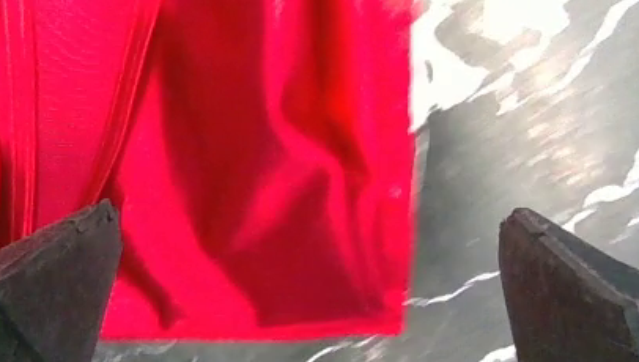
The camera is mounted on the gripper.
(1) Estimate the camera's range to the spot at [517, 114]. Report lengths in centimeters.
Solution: approximately 20.1 cm
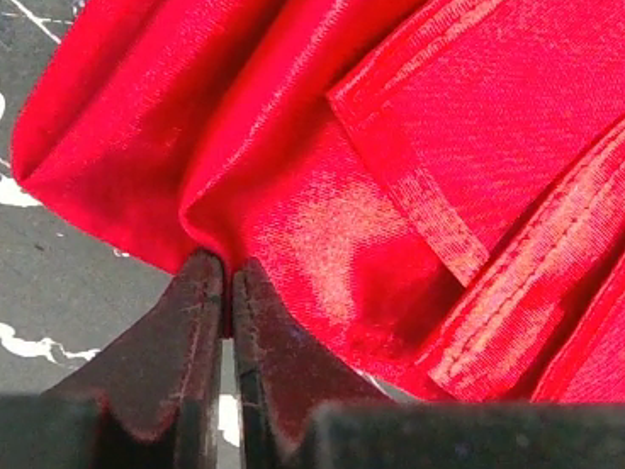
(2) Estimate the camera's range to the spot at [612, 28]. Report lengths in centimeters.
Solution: approximately 14.6 cm
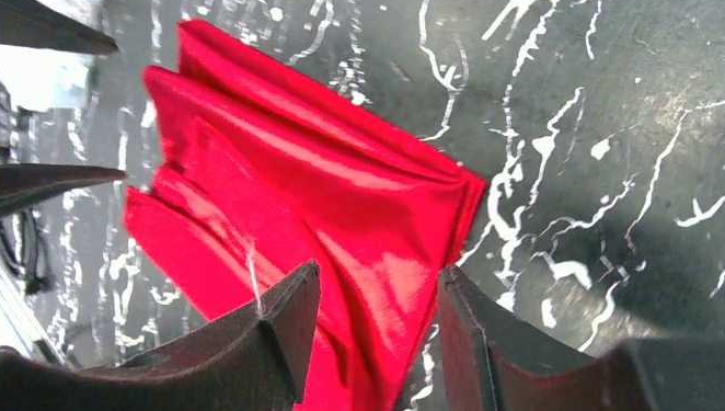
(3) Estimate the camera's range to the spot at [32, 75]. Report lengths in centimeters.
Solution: approximately 41.2 cm
